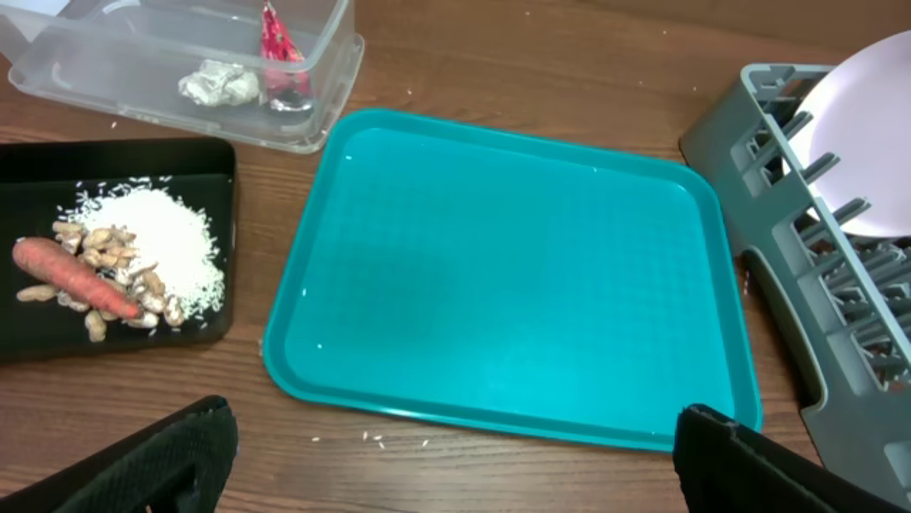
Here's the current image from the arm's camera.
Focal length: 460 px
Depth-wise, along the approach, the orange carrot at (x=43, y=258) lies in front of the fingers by 23.3 centimetres.
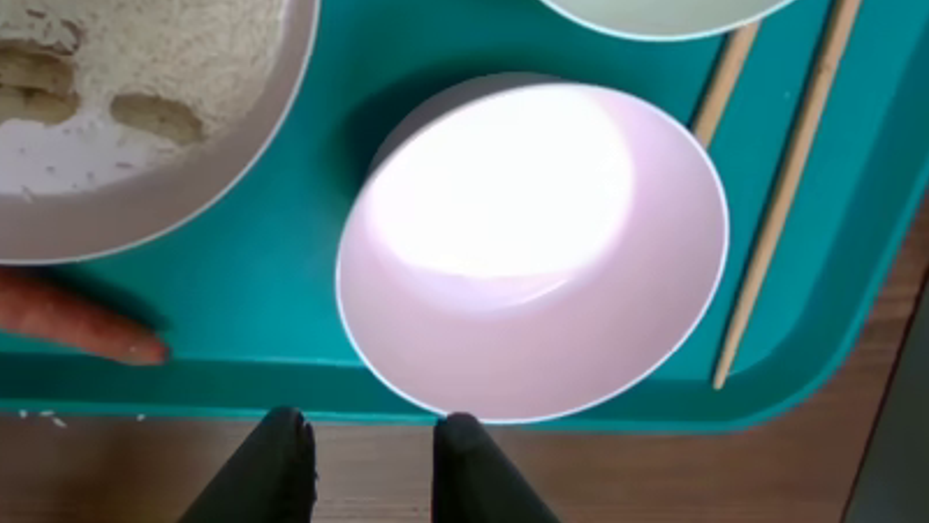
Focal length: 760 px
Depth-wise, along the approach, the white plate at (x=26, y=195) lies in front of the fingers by 14.9 centimetres.
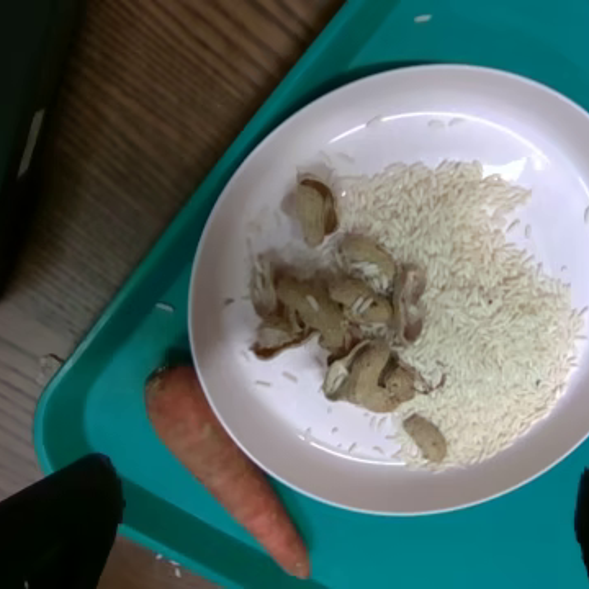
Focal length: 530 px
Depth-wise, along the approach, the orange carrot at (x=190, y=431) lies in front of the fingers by 8.8 centimetres.
